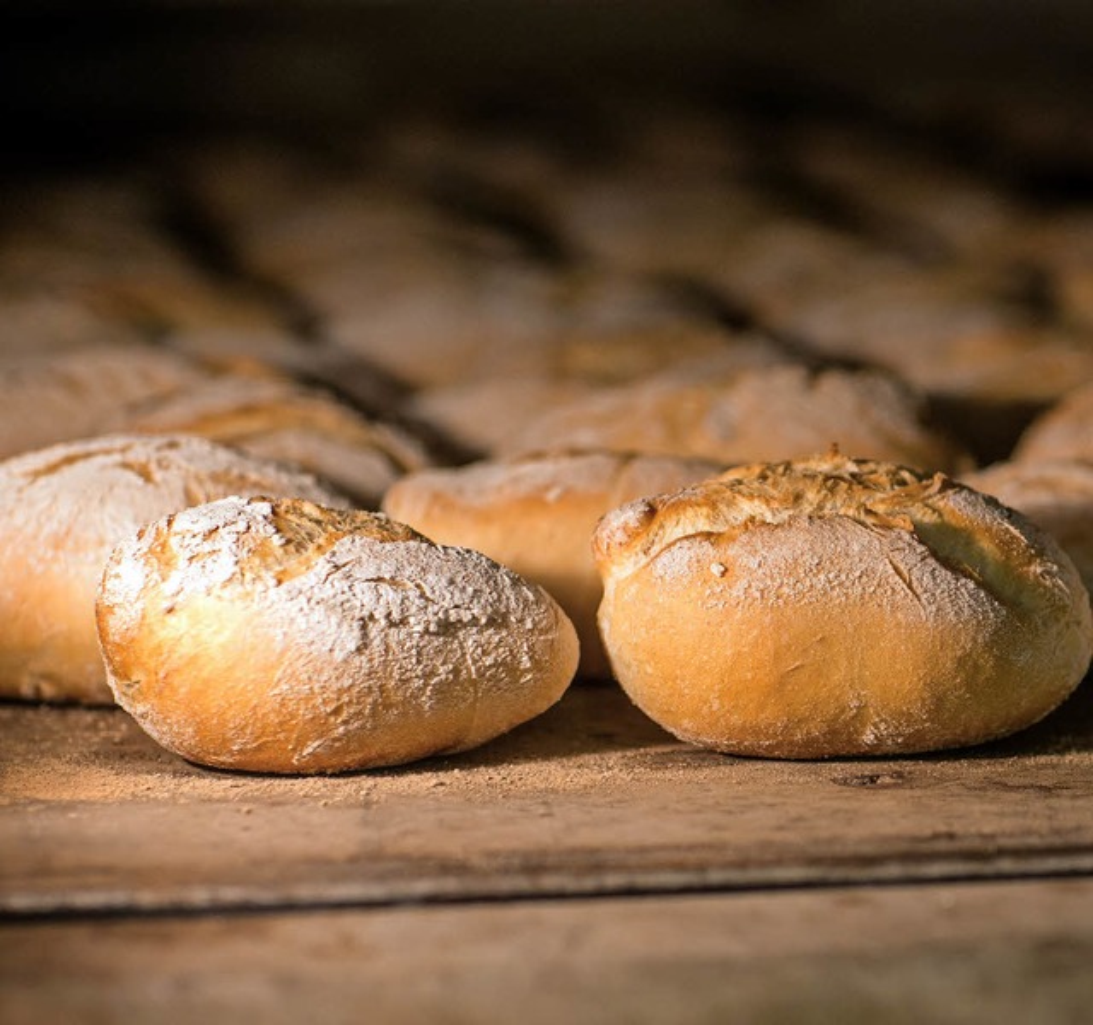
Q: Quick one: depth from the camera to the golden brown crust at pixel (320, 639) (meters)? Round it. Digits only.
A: 0.50
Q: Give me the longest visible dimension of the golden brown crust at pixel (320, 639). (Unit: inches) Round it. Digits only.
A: 4
